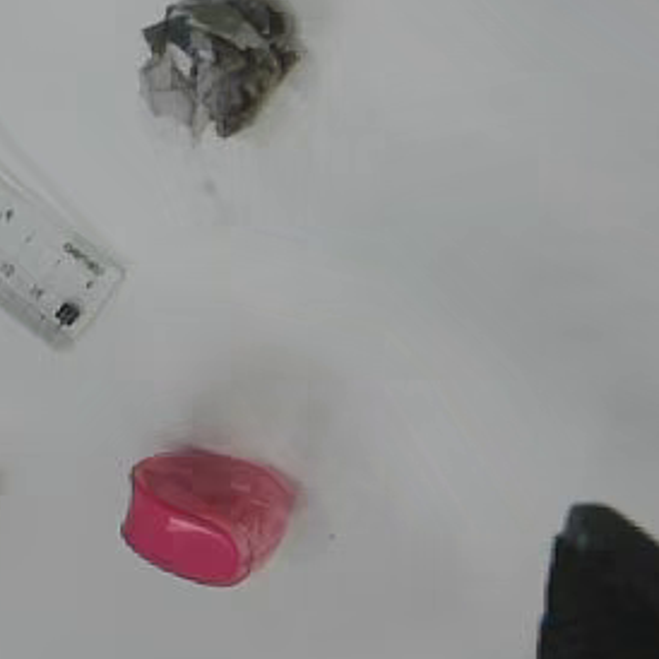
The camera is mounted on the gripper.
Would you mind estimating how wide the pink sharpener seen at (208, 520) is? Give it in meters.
Approx. 0.039 m
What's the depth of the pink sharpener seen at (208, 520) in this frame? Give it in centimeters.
Approx. 27.9 cm
